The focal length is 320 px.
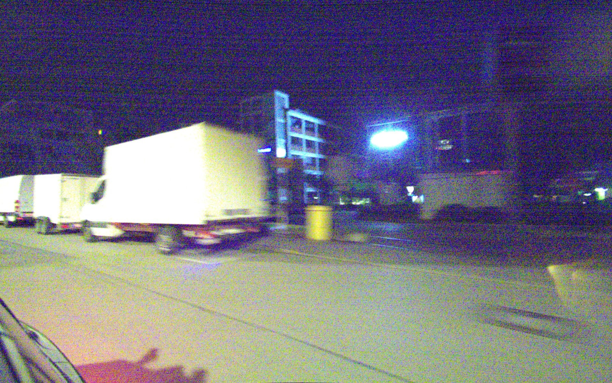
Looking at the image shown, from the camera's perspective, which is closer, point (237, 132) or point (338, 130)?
point (237, 132)

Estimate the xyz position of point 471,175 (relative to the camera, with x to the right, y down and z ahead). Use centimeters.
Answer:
(990, -84, 1847)

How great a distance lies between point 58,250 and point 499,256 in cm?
1191

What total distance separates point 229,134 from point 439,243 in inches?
306

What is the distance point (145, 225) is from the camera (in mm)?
9365

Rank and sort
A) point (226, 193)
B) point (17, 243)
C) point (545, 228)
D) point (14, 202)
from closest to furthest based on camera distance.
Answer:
point (226, 193), point (17, 243), point (545, 228), point (14, 202)

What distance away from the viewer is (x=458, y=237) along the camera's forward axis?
1215 centimetres

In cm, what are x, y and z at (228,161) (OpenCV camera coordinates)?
(-179, -69, 782)

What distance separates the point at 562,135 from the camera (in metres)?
16.8

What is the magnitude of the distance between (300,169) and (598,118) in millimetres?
23406

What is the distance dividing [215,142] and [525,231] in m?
13.1

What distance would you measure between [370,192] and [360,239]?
48219 millimetres

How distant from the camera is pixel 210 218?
7.27 m

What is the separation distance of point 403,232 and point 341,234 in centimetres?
526

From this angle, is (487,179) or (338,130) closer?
(487,179)

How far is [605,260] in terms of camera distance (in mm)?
7521

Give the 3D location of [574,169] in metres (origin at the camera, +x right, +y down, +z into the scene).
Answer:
(14.74, -1.11, 17.17)

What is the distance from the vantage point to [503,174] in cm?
1760

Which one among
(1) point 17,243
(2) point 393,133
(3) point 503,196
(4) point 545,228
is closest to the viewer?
(1) point 17,243

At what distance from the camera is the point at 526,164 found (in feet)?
61.0

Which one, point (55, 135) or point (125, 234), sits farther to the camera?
point (55, 135)

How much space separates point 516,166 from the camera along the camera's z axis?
15488 mm

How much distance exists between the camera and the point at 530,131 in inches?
760
